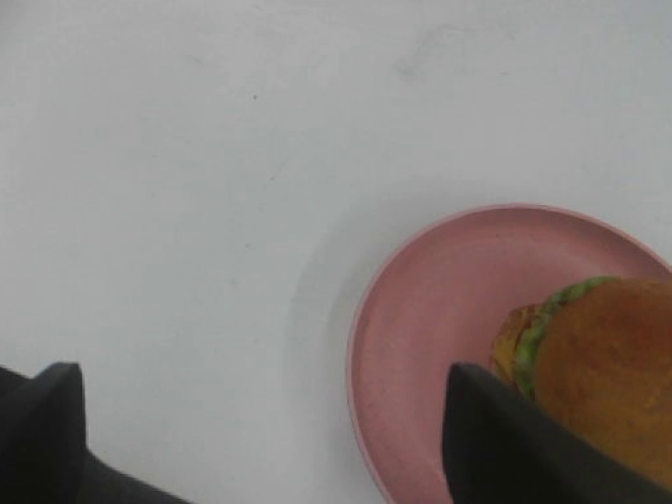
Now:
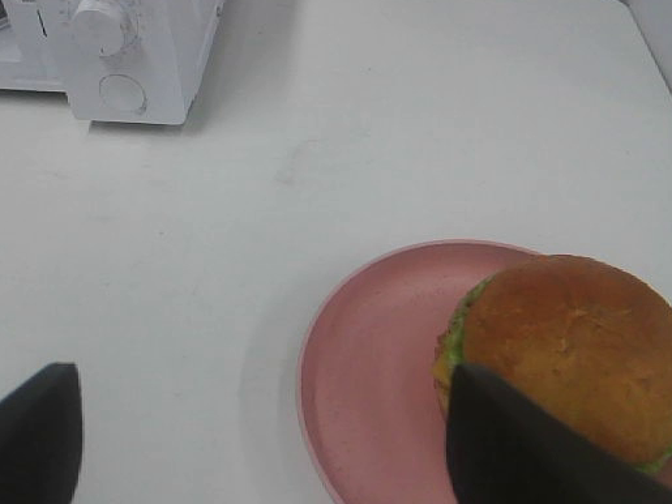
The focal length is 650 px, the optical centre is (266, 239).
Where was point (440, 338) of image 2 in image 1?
[515, 314]
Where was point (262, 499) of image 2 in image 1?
[290, 409]
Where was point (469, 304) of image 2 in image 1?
[562, 303]
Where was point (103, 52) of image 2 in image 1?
out of view
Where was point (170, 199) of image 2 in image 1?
[274, 56]
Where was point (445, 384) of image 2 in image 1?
[504, 372]
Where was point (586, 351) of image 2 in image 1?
[671, 418]
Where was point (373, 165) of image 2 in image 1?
[507, 79]
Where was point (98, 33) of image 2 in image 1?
out of view
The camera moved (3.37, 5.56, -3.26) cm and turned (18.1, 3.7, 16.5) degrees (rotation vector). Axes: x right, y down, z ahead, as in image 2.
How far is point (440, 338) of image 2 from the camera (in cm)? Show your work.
Same point in image 1: (515, 314)
Lens distortion: small
With the camera's turn undone = (515, 314) rotated by (-18.1, -3.7, -16.5) degrees = (526, 455)
Disparity in y = 455 - 338 = 117 px
Pixels from centre = 455 - 239 = 216 px
Depth = (focal length · move down - pixels from centre · move ahead) / disparity = (650 · 5.56 - 216 · (-3.26)) / 117 = (3614 - (-704.16)) / 117 = 4318.16 / 117 = 36.9 cm
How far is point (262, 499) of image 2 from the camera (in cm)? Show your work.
Same point in image 1: (290, 409)
Lens distortion: small
With the camera's turn undone = (290, 409) rotated by (-18.1, -3.7, -16.5) degrees = (335, 643)
Disparity in y = 643 - 499 = 144 px
Pixels from centre = 643 - 239 = 404 px
Depth = (focal length · move down - pixels from centre · move ahead) / disparity = (650 · 5.56 - 404 · (-3.26)) / 144 = (3614 - (-1317.04)) / 144 = 4931.04 / 144 = 34.2 cm
